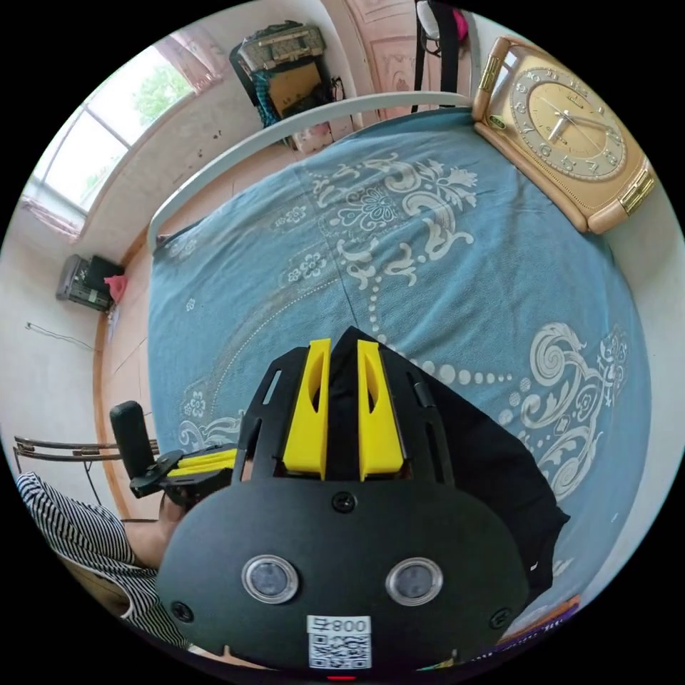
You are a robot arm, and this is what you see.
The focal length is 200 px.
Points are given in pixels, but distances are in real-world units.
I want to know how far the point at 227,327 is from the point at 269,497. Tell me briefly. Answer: roughly 34.4 centimetres
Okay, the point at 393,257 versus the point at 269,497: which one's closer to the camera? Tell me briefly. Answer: Should be the point at 269,497.
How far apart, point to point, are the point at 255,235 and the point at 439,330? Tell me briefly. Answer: About 38.2 centimetres.
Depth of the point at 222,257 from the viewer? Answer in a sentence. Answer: The camera is 36.0 centimetres from the point at 222,257.
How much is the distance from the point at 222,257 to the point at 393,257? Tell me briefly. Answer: Just about 35.0 centimetres.
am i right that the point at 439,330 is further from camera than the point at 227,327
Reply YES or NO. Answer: NO.
